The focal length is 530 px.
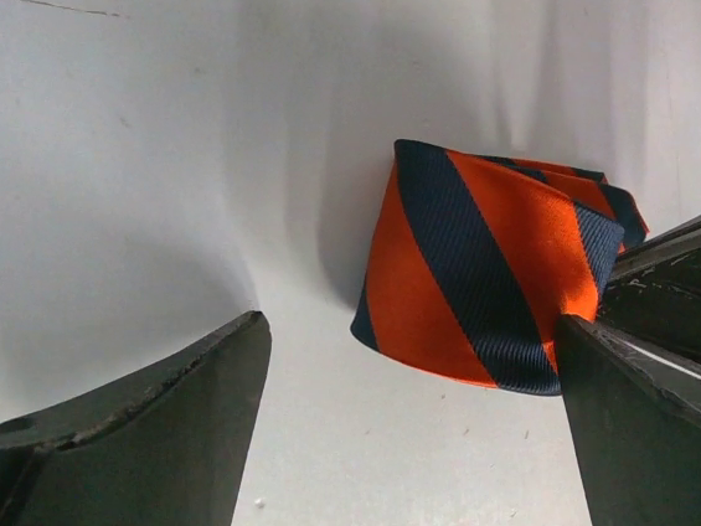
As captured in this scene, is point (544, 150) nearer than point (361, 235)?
No

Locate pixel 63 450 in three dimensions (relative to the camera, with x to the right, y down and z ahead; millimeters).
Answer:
(-34, 23, 68)

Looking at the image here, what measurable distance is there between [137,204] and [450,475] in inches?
5.79

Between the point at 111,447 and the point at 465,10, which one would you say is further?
the point at 465,10

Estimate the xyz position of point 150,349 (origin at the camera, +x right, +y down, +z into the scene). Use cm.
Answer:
(-5.2, 2.3, 14.9)

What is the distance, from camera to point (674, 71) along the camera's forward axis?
271 mm

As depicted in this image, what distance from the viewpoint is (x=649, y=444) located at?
8.4cm

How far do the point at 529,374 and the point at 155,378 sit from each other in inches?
3.94

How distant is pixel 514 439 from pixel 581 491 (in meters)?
0.060

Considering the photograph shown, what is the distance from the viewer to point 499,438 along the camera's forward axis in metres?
0.215

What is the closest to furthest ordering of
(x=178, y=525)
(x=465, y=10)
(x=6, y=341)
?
1. (x=178, y=525)
2. (x=6, y=341)
3. (x=465, y=10)

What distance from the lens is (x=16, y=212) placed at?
0.133 m

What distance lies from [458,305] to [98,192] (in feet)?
0.322

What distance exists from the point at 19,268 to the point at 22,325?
13 mm

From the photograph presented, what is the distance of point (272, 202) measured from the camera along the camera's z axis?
0.536 feet

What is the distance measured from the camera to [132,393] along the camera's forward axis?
0.094 m

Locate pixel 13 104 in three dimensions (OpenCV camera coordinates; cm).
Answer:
(-7.7, -3.6, 13.2)

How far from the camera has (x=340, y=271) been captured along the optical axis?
0.576ft

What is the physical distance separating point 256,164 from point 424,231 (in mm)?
53

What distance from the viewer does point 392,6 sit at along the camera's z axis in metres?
0.181

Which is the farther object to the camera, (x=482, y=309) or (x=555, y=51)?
(x=555, y=51)

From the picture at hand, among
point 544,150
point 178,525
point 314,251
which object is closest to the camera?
point 178,525

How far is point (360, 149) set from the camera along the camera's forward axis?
0.177 m
